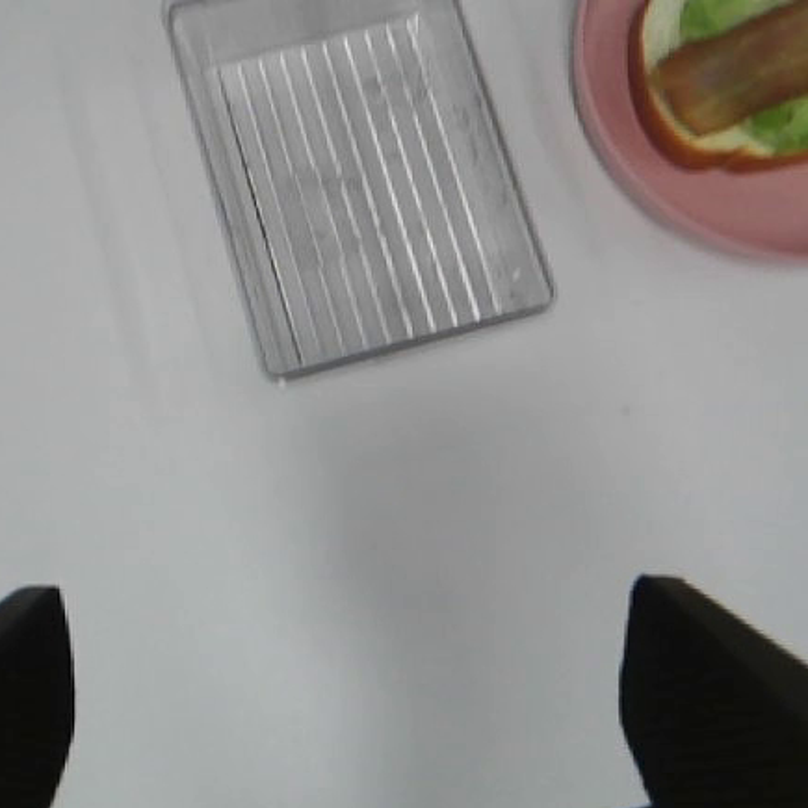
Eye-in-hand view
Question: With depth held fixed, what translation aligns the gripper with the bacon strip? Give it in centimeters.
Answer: That's 21.7 centimetres right and 7.6 centimetres up.

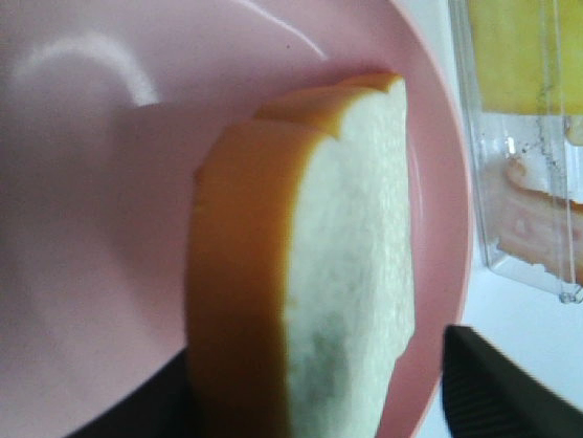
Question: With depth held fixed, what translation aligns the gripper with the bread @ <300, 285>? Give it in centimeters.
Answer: That's 0.6 centimetres left and 3.5 centimetres up.

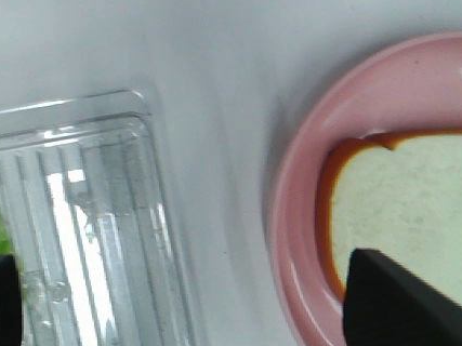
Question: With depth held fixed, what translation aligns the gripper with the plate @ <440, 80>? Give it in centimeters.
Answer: That's 14.4 centimetres right and 0.4 centimetres up.

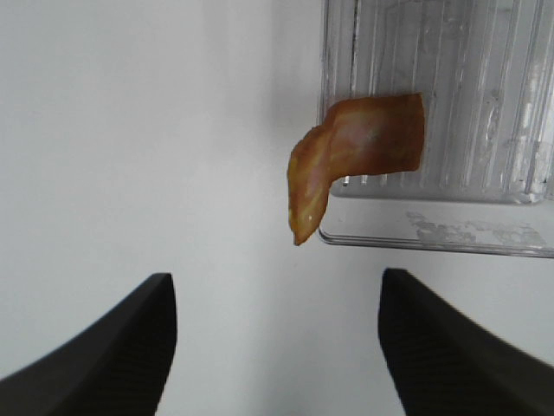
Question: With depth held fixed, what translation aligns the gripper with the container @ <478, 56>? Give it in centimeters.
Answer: That's 10.5 centimetres right and 5.7 centimetres up.

